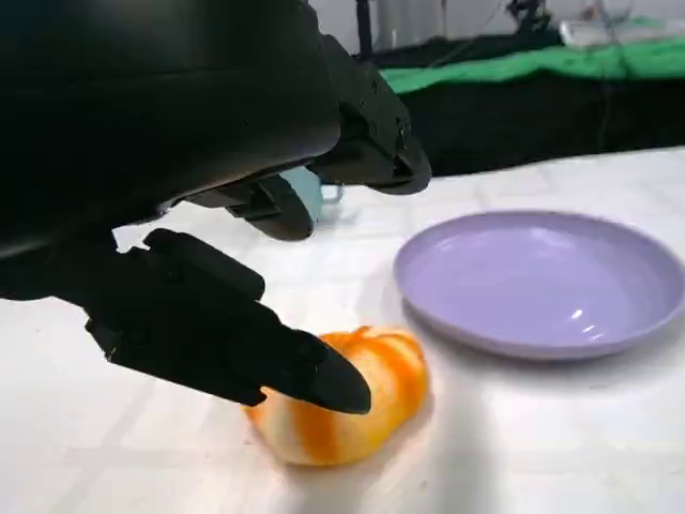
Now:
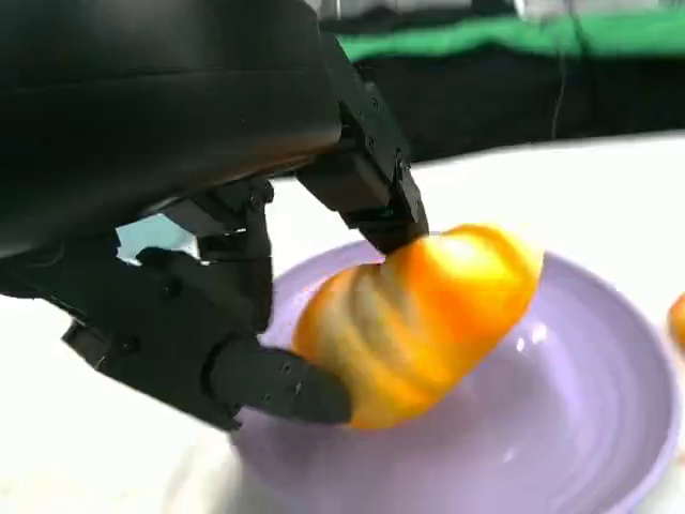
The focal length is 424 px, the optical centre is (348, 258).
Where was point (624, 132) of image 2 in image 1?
[664, 142]
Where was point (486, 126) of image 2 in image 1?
[541, 140]
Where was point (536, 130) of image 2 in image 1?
[585, 142]
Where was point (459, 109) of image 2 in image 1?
[518, 126]
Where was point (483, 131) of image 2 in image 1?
[538, 143]
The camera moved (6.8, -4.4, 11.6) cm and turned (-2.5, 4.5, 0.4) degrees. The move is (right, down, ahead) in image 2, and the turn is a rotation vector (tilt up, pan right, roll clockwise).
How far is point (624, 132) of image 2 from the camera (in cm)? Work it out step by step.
Match in image 1: (664, 142)
Lens distortion: small
Corrected for the turn = (664, 142) rotated by (2.5, -4.5, -0.4) degrees = (618, 127)
Parallax in x = 618 - 624 = -6 px, too small to triangulate
Depth ~ 54.1 cm
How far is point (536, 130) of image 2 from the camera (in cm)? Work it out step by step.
Match in image 1: (585, 142)
Lens distortion: small
Corrected for the turn = (585, 142) rotated by (2.5, -4.5, -0.4) degrees = (545, 125)
Parallax in x = 545 - 536 = 9 px, too small to triangulate
Depth ~ 56.1 cm
